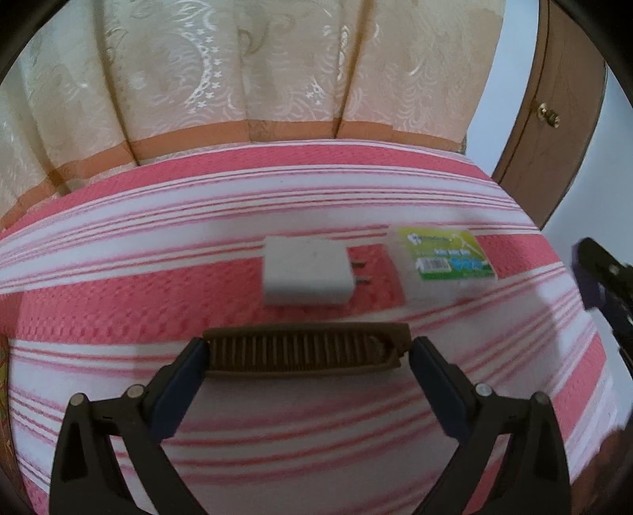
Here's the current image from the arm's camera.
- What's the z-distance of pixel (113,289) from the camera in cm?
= 12.3
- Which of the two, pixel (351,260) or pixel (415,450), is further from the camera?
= pixel (351,260)
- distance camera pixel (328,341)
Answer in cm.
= 10.4
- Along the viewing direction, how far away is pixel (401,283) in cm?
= 14.0
